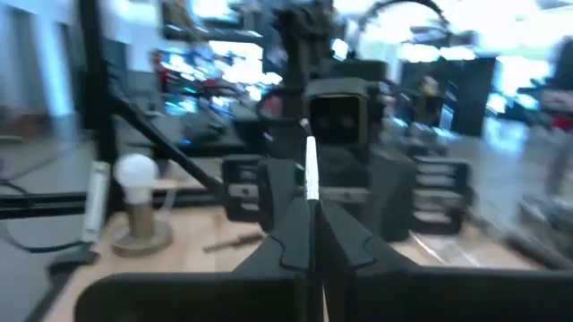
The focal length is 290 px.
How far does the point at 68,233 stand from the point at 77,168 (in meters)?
3.141

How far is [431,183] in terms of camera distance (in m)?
0.203

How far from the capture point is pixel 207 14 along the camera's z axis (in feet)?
13.720

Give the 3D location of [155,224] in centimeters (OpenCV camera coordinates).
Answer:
(-22.9, 10.9, 51.5)

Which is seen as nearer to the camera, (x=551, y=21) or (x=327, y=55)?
(x=327, y=55)

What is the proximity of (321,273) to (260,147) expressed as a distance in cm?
88.6

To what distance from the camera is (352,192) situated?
0.212m

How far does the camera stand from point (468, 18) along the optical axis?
13.667 feet

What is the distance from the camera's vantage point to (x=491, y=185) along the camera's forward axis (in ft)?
10.716

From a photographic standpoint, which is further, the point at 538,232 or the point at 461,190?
the point at 538,232

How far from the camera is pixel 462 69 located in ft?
14.086

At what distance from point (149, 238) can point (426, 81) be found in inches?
188.31

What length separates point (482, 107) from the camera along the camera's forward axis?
435.3cm

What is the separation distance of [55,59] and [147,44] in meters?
1.259

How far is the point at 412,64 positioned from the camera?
4.411 metres

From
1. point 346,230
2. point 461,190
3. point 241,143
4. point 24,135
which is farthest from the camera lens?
point 24,135

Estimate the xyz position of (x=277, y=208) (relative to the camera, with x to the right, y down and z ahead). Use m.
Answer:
(-0.004, 0.030, 0.189)

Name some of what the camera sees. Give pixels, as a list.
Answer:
- makeup brush (312, 170)
